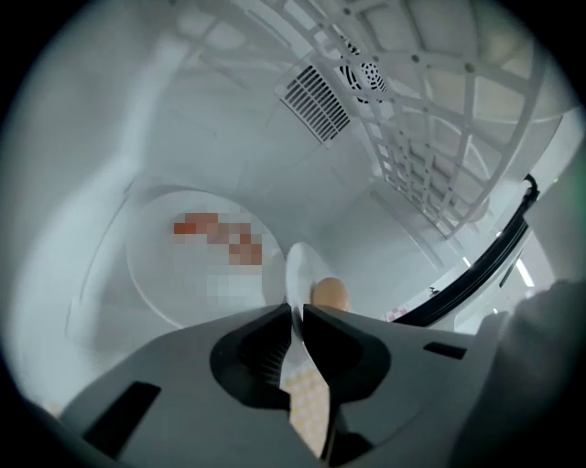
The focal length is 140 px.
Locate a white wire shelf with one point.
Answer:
(439,138)

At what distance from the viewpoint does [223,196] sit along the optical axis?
16.3 cm

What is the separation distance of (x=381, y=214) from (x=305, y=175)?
0.484 ft

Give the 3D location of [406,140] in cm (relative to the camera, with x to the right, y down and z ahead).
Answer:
(11.2, -9.4, 9.9)

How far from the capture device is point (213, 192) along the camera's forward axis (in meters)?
0.154

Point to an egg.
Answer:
(330, 293)

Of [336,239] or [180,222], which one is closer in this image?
[180,222]

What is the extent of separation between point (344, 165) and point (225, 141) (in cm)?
16.4

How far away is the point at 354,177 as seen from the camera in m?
0.213

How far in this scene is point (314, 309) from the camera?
9.4 centimetres

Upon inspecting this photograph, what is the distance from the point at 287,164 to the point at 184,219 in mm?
133

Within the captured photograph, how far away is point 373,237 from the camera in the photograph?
0.721 feet

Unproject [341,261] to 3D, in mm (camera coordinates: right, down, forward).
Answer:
(89, 53, 248)

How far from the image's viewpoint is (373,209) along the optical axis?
0.228 metres

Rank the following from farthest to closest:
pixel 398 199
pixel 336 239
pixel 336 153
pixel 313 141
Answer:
pixel 336 239 > pixel 398 199 > pixel 336 153 > pixel 313 141

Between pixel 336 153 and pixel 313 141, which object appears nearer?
pixel 313 141

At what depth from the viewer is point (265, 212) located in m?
0.209

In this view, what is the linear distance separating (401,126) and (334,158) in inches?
3.83

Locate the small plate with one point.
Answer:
(295, 270)

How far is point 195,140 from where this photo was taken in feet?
0.343
